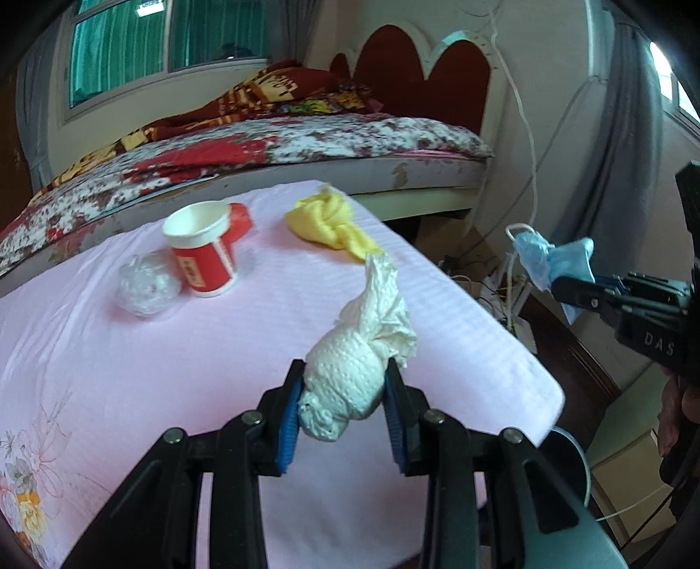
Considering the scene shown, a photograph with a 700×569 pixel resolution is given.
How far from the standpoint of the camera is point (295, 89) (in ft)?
3.269

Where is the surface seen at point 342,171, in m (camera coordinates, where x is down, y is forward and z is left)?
(-0.298, 0.583, -0.002)

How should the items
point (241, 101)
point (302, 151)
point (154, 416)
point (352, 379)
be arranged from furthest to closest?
point (241, 101) → point (302, 151) → point (154, 416) → point (352, 379)

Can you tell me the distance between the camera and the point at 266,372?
0.637 feet

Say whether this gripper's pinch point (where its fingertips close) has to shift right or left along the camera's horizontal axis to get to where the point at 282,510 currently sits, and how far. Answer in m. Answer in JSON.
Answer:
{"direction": "left", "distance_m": 0.035}

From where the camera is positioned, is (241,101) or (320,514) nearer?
(320,514)

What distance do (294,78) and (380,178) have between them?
0.945 meters

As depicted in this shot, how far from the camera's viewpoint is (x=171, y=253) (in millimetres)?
235

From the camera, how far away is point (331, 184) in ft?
1.946

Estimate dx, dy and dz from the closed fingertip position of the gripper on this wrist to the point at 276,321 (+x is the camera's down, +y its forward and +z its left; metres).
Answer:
(-0.015, 0.102, 0.058)

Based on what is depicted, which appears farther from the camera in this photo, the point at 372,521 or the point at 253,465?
the point at 372,521

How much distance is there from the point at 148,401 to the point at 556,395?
1.145 ft

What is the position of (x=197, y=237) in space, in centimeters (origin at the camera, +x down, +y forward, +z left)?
(-5.1, 20.0, 12.2)

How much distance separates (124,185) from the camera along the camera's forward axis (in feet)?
1.207

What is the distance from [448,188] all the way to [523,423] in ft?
2.724

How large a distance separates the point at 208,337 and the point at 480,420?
0.232 metres

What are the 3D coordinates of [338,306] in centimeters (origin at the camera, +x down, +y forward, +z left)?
(0.7, 24.8, 0.3)

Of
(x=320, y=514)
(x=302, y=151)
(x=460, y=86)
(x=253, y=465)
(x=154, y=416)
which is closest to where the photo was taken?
(x=253, y=465)

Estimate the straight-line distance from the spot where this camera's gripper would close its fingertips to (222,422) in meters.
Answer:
0.104

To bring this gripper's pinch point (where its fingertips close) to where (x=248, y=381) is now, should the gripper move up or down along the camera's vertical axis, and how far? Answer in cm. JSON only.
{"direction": "down", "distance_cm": 2.8}

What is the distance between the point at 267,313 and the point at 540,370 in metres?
0.261

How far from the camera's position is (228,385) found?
0.183 metres

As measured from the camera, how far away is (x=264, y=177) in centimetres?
50.2

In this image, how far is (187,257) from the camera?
0.211 meters

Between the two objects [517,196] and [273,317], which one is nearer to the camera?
[273,317]

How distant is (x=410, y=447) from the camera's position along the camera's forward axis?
69mm

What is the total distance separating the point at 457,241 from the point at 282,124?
0.801 metres
